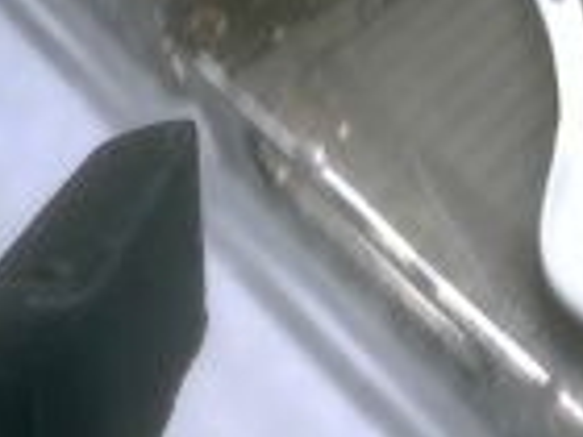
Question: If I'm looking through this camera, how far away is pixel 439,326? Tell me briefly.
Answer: Close to 216 mm.

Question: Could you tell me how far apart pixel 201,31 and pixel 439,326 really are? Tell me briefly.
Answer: Looks like 104 mm.

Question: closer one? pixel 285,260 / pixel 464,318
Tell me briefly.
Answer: Closer: pixel 464,318

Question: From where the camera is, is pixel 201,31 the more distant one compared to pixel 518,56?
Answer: No

